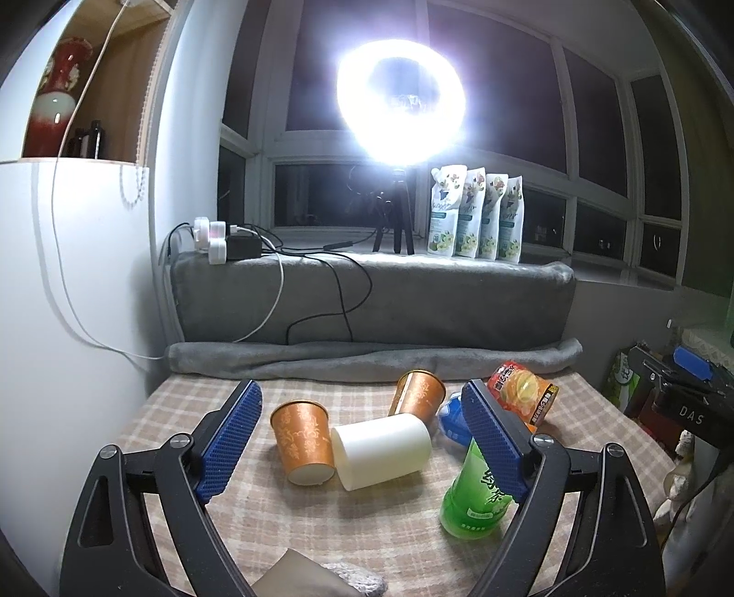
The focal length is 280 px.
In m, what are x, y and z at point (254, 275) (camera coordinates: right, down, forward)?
(-0.184, -0.052, 0.461)

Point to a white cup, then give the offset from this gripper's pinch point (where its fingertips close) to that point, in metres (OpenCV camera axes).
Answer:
(381,450), offset (0.020, 0.106, 0.120)

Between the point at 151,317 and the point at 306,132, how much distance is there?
0.982m

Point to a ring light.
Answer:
(402, 104)

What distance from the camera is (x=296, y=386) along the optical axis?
446 mm

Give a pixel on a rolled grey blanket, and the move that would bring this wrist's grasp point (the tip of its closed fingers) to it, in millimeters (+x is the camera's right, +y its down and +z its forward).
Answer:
(367,358), offset (10, 53, 335)

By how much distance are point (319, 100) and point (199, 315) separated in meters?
1.071

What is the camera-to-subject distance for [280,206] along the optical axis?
3.881 ft

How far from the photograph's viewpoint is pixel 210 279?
1.497 ft

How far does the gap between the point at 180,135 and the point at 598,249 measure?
2.049 metres

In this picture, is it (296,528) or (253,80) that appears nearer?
(296,528)

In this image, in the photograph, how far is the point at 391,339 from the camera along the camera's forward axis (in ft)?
1.657

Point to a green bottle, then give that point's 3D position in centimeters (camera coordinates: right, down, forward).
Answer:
[475,496], at (9.2, 15.5, 17.8)

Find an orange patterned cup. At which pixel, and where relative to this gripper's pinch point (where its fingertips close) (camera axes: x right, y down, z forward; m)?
[303,443], offset (-0.060, 0.107, 0.133)

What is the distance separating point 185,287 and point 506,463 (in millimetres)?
544

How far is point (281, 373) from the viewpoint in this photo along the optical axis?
0.459m

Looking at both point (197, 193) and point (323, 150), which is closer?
point (197, 193)

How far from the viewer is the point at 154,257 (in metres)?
0.443

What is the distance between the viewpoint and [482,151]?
1.093 metres

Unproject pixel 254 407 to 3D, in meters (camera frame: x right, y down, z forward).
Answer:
(-0.043, 0.041, 0.103)

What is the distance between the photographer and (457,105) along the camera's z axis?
0.457m

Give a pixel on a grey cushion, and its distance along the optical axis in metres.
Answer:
[428,306], 0.489 metres

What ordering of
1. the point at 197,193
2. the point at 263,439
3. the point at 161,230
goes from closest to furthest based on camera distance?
the point at 263,439, the point at 161,230, the point at 197,193
